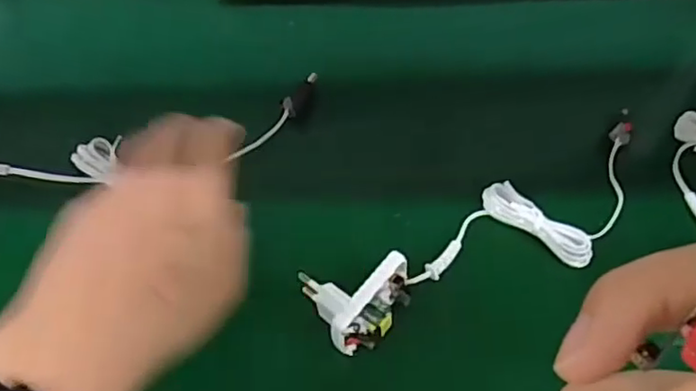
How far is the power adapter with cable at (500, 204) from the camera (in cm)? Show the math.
Edges: (302, 293), (632, 128)
Physical size ~ 23.4 cm
Size in the image = sqrt((632 - 302)**2 + (293 - 128)**2) = 369 px
Focal length ~ 600 px
Distance from the camera = focal length * physical size / size in the image = 600 * 23.4 / 369 = 38.0 cm
